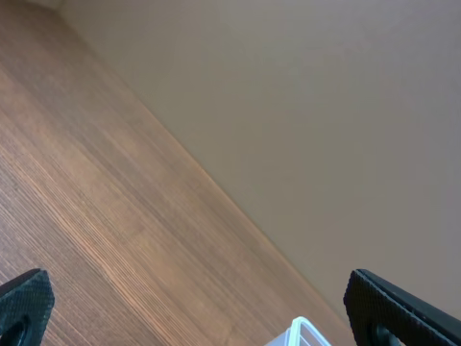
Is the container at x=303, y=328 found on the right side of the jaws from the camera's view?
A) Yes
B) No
A
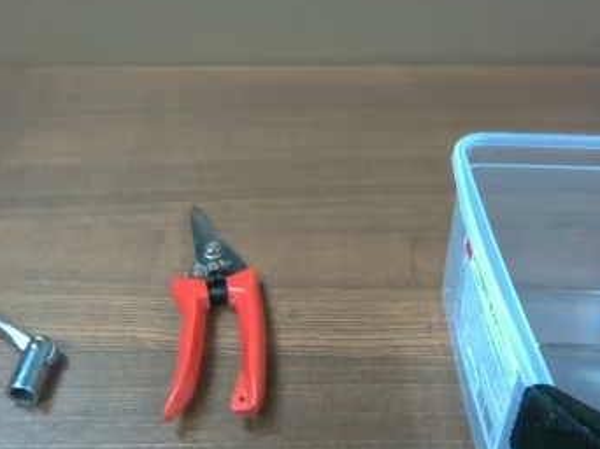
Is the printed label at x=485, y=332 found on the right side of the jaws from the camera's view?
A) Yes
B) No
A
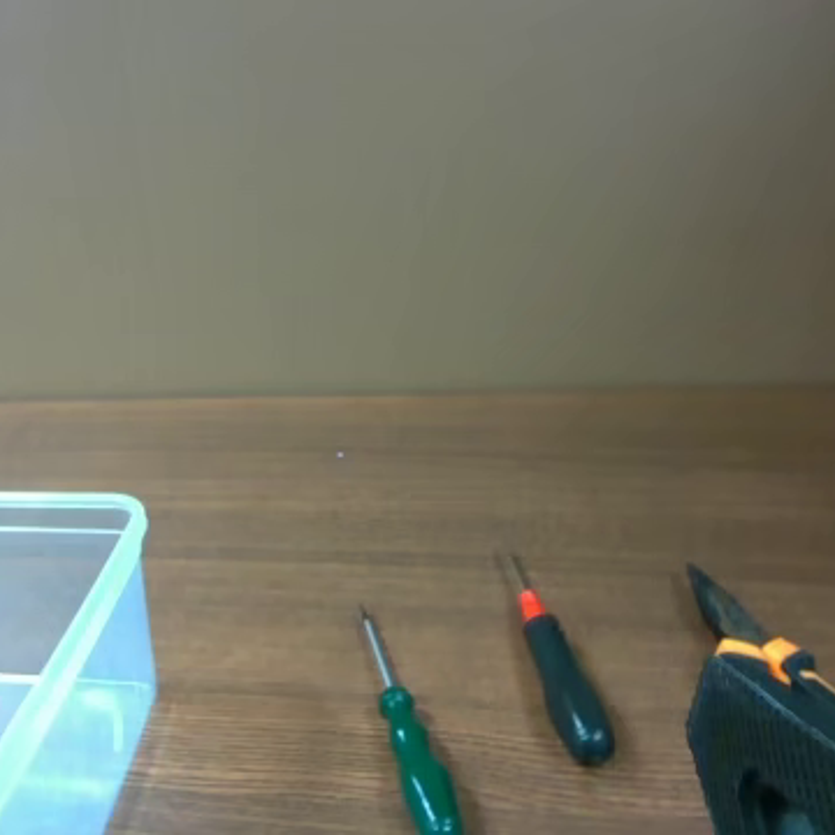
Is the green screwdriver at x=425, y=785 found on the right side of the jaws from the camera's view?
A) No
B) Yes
B
